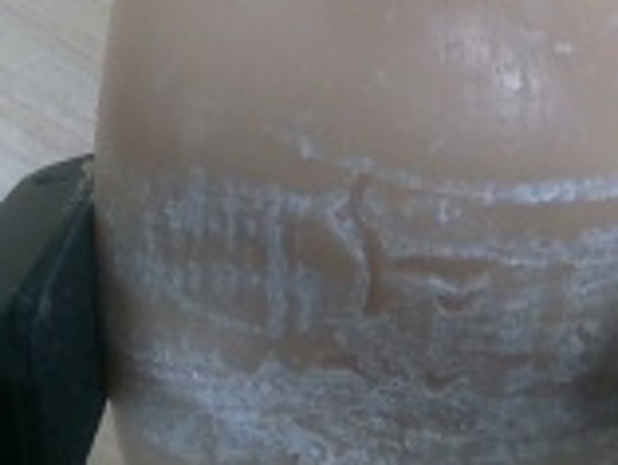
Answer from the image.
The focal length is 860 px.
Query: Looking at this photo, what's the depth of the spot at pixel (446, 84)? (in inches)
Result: 2.5 inches
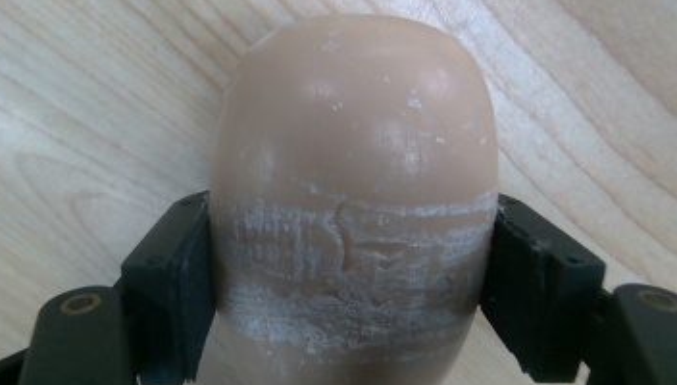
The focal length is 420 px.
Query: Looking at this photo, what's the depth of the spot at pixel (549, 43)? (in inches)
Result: 3.9 inches
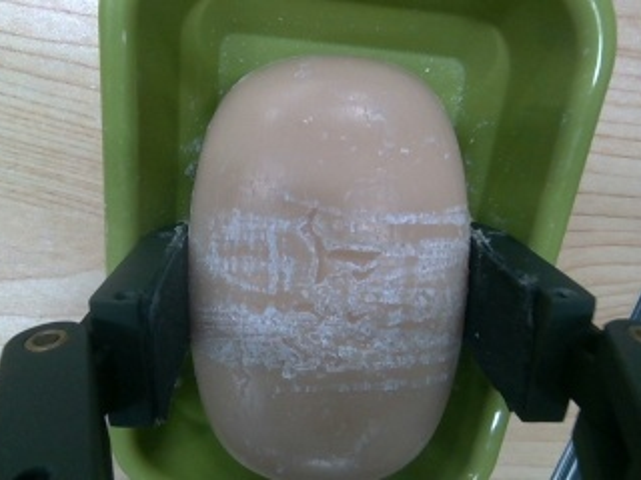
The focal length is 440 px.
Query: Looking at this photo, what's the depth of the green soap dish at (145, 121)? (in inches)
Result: 3.2 inches
